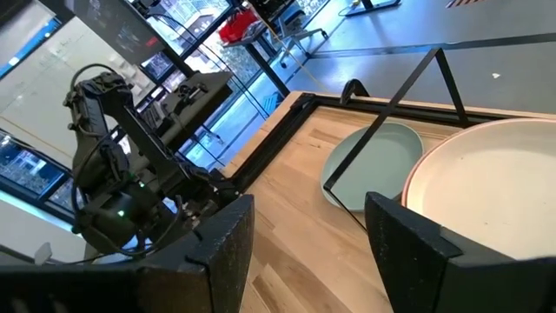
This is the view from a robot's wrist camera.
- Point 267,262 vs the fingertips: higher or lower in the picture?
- Lower.
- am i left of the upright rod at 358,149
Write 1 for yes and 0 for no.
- 1
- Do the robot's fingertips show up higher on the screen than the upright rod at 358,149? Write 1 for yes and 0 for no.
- 0.
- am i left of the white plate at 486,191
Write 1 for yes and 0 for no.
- 1
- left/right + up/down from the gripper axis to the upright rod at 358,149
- Right 0.066 m, then down 0.039 m.
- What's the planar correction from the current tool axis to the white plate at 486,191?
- Right 0.219 m, then down 0.093 m.
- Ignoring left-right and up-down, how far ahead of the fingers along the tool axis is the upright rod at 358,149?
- Approximately 0.181 m.
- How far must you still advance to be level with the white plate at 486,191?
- Roughly 0.189 m.
